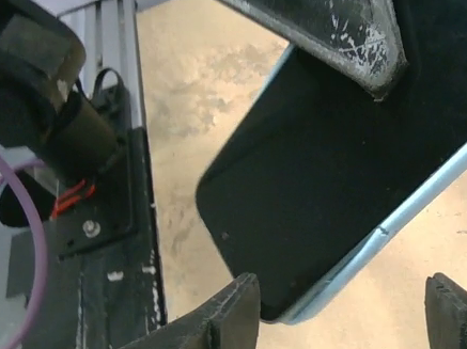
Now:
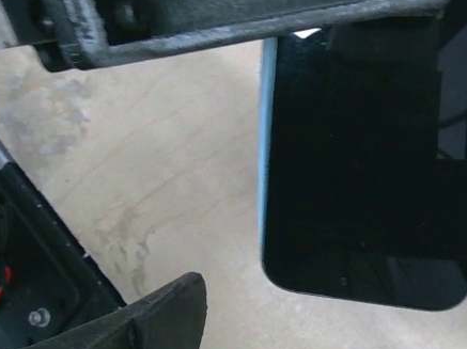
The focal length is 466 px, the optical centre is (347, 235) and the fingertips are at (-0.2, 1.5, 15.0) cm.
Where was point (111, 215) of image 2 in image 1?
[189, 187]
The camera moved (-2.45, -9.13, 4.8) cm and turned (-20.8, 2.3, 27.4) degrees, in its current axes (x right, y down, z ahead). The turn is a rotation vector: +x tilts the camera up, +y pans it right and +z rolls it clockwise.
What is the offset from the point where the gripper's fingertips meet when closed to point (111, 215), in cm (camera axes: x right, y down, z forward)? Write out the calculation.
Match in image 1: (189, 187)
Lens distortion: small
Without the rotation = (189, 187) rotated by (20.8, -2.3, -27.4) degrees = (108, 101)
Parallax in y = 101 − 215 = -114 px
Pixels from centre = 101 − 235 = -134 px
Depth = (focal length × move down − pixels from centre × move ahead) / parallax = (466 × (-9.13) − (-134) × 4.8) / (-114) = (-4254.58 − (-643.2)) / (-114) = -3611.38 / (-114) = 31.7 cm
Right of the camera ≈ -16.2 cm
Down from the camera ≈ -1.4 cm
From the fingertips = (right, down, depth) − fingertips = (-16.2, -1.4, 31.7) − (-0.2, 1.5, 15.0) = (-16.0, -2.9, 16.7) cm
Between the fingers? no
